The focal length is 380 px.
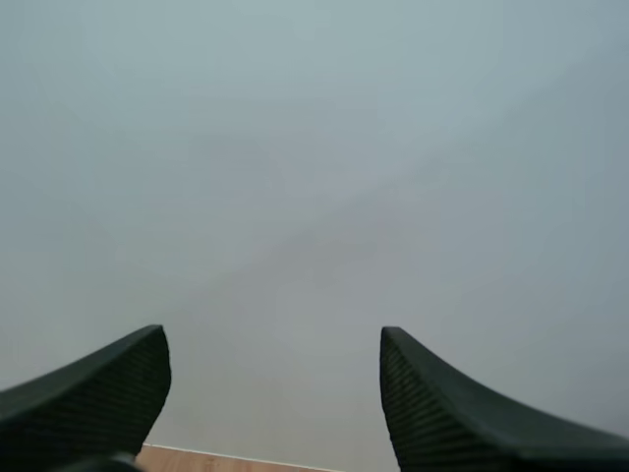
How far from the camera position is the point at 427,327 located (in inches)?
12.06

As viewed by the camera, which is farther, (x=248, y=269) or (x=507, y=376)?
(x=507, y=376)

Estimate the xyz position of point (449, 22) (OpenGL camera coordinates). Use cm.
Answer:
(7.1, 11.6, -20.1)

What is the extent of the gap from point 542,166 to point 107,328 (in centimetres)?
37.8

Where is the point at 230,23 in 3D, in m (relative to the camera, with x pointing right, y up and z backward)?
(-0.049, 0.122, -0.213)

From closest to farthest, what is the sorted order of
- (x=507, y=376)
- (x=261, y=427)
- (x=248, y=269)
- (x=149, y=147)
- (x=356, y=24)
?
(x=356, y=24), (x=149, y=147), (x=248, y=269), (x=507, y=376), (x=261, y=427)

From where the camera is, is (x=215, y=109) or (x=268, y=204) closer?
(x=215, y=109)

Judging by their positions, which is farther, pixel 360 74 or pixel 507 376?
pixel 507 376

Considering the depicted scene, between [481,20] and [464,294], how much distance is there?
18.2cm

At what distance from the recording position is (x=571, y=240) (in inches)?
10.03

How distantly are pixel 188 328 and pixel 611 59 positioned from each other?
0.352 m

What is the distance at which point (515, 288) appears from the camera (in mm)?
278

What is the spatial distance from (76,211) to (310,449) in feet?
1.080

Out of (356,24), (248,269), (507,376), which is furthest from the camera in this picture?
(507,376)

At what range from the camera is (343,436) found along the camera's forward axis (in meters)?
0.391

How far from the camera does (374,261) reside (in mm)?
281

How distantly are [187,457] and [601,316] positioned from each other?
0.438 metres

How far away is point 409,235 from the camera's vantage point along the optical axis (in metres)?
0.267

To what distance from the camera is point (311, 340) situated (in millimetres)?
329

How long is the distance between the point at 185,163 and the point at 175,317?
14.5 cm

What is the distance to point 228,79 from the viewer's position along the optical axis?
229 millimetres

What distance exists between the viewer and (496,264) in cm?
27.0

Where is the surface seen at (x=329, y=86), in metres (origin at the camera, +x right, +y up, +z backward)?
(0.008, 0.091, -0.224)
